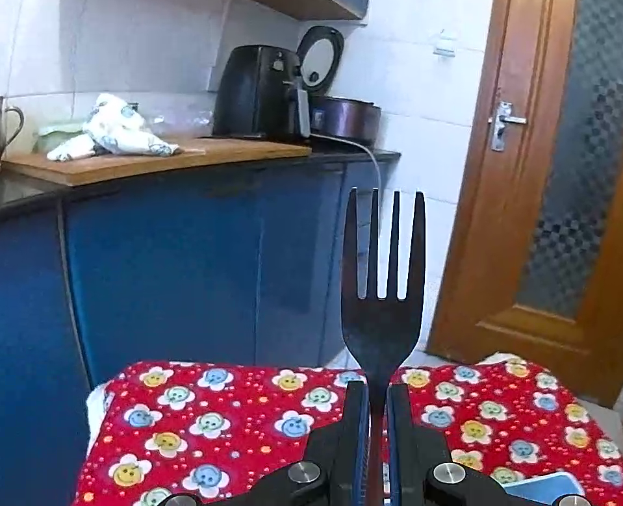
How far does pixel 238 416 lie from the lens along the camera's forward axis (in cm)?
38.9

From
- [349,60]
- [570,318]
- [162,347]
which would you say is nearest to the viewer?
[162,347]

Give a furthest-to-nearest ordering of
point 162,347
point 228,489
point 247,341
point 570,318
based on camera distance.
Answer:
point 570,318
point 247,341
point 162,347
point 228,489

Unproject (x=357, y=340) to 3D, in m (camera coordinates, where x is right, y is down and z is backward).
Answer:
(0.015, 0.028, -0.126)

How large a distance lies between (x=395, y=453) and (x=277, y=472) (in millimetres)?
27

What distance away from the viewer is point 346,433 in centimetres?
9.0

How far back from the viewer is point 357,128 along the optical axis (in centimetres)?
132.8

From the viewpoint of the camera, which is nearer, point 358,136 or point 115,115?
point 115,115

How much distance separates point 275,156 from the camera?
0.825 meters

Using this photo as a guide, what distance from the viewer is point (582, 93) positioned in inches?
42.06

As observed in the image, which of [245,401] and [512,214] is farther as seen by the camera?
[512,214]

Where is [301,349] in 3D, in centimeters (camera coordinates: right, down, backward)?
(-3.5, 30.2, -123.7)

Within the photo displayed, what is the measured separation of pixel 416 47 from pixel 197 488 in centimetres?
151.9

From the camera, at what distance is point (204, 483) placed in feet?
0.982

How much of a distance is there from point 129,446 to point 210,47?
1.238m

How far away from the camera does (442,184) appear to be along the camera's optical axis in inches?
56.29

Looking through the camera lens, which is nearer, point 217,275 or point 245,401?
point 245,401

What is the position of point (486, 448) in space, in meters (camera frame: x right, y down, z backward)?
(0.177, 0.203, -0.352)

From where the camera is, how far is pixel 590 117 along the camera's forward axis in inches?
42.33

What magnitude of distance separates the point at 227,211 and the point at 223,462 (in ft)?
1.767

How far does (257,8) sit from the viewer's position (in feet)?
4.244

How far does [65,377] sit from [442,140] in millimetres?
1363

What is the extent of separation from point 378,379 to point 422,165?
56.52 inches
